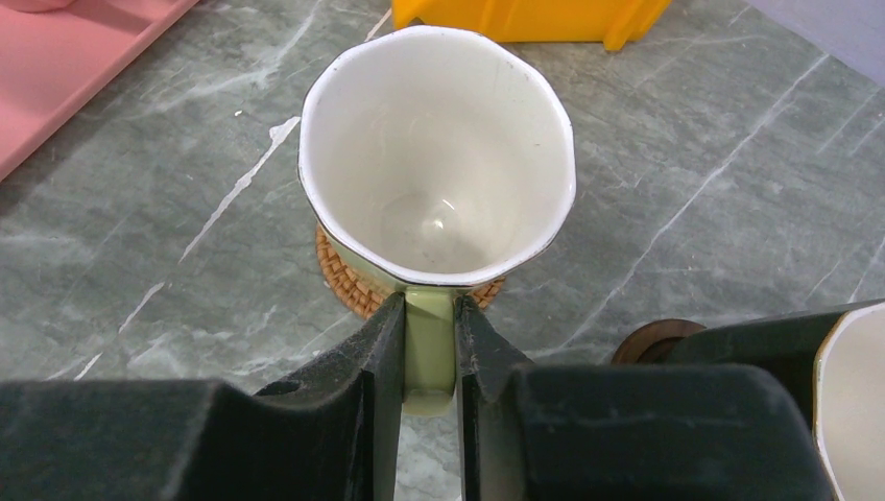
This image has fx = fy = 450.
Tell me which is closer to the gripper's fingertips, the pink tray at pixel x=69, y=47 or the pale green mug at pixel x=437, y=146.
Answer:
pale green mug
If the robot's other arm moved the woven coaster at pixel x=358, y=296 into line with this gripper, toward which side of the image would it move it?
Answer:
right
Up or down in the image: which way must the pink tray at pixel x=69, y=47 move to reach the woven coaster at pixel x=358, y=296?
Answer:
down
